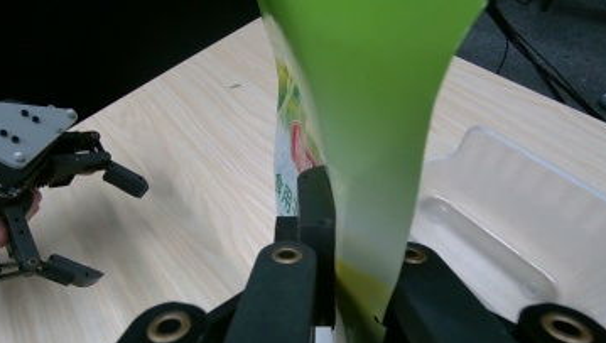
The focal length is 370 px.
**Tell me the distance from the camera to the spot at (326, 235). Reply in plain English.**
From the lens, the spot at (326, 235) is about 8.1 cm away.

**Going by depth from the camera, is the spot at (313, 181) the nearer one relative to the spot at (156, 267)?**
Yep.

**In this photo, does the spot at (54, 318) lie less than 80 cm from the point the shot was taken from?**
Yep.

